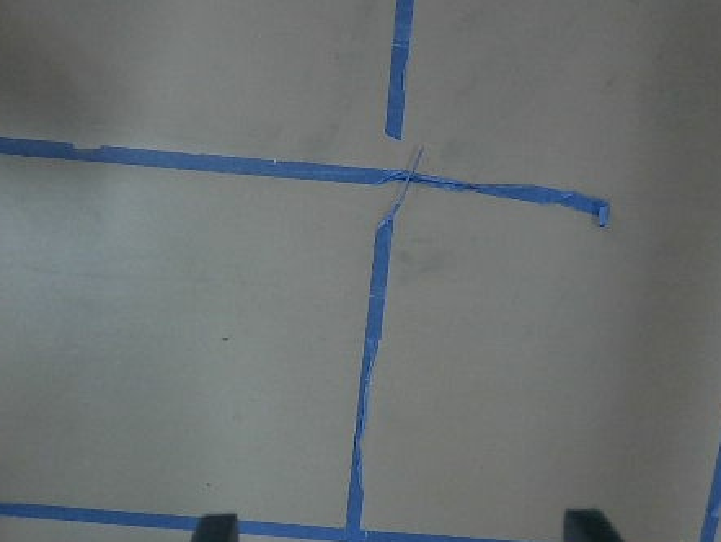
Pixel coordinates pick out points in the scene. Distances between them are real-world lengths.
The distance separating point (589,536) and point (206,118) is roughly 366 mm.
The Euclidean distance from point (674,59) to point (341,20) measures 197 mm.
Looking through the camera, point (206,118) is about 450 mm away.
